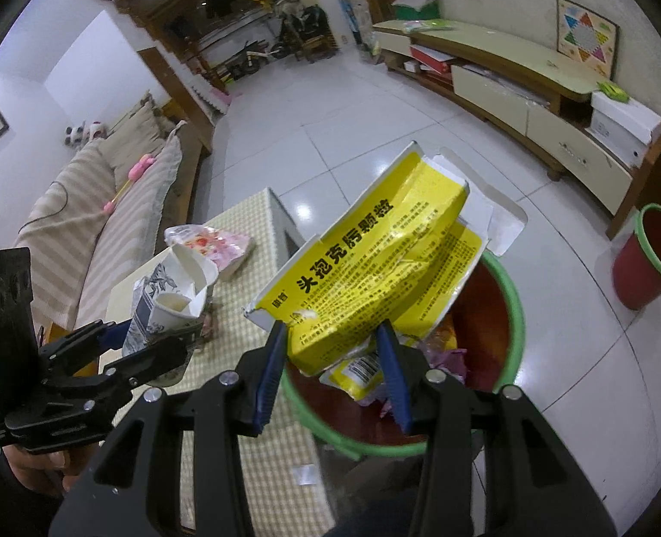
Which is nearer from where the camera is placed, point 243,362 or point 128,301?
point 243,362

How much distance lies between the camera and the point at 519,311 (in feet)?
0.594

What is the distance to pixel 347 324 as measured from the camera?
10.8cm

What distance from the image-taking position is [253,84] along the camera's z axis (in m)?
2.666

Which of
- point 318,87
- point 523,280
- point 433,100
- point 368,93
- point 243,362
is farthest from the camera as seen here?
point 318,87

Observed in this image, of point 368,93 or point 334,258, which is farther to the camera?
point 368,93

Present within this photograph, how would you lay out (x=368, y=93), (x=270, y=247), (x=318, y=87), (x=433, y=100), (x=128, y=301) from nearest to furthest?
(x=270, y=247) → (x=128, y=301) → (x=433, y=100) → (x=368, y=93) → (x=318, y=87)

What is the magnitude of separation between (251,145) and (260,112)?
0.571 m

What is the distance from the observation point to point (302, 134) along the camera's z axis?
1.400 m

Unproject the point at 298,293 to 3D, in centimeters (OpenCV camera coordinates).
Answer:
(-1.5, 1.1, 12.1)

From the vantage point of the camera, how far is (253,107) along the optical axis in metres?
2.055

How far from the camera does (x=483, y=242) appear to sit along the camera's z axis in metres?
0.112

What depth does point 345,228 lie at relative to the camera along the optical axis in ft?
0.376

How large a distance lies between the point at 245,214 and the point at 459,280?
0.394 metres

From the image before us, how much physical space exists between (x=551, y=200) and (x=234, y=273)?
38.80 inches

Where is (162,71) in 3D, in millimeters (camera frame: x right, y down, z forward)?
(-1389, -1601, 1370)

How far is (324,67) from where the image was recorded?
205.9 cm

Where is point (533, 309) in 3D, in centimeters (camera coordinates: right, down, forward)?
(54.8, 11.7, 55.5)

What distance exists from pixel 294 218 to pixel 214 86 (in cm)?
297.9

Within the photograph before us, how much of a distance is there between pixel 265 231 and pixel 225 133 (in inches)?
81.96

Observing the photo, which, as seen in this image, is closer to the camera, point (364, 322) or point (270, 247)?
point (364, 322)

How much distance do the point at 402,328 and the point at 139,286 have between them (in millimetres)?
451

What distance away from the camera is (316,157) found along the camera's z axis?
47.94 inches
